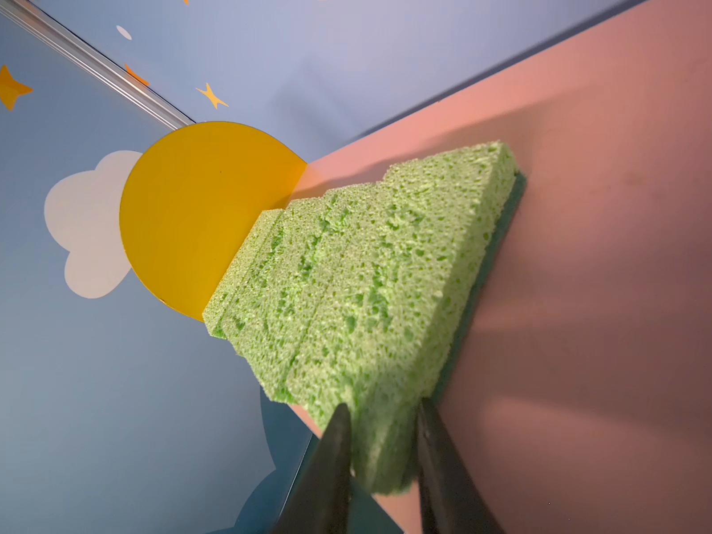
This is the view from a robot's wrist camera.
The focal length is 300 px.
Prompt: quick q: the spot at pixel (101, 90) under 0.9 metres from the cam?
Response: yep

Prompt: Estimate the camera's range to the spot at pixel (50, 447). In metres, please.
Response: Somewhere near 0.594 metres.

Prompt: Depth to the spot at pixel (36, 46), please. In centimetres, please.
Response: That's 52.3 centimetres.

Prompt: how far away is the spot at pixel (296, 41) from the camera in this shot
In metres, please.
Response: Close to 0.321 metres.

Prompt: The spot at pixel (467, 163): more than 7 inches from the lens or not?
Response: nope

